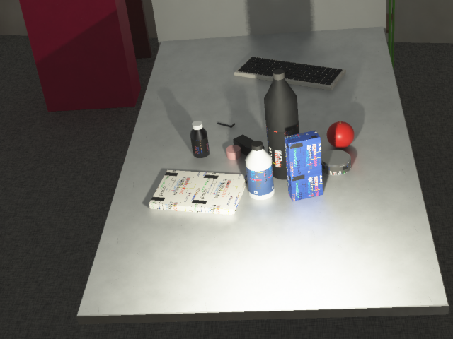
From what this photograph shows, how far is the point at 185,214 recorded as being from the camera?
83.63 inches

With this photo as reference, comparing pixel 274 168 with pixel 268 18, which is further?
pixel 268 18

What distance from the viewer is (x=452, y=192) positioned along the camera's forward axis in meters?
3.321

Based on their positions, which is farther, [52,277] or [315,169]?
[52,277]

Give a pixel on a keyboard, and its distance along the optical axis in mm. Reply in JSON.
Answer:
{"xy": [292, 73], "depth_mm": 2702}

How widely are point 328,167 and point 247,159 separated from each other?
0.790 ft

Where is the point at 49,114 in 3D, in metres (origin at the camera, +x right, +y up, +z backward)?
(-0.936, 0.295, -4.246)

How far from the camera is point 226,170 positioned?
89.67 inches

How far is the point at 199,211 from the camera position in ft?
6.963

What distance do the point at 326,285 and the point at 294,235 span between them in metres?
0.201

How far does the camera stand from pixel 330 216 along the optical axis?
2.053 m

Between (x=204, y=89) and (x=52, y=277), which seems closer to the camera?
(x=204, y=89)

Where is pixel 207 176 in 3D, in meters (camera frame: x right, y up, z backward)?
(-0.054, -0.021, -2.229)

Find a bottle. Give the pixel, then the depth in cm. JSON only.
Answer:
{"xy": [259, 172], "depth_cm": 209.3}

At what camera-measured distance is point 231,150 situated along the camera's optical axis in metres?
2.320

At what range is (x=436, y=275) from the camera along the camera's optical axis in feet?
6.013

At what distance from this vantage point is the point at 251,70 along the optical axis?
274.4cm

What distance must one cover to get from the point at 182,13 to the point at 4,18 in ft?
8.232

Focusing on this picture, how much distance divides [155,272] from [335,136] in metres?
0.679
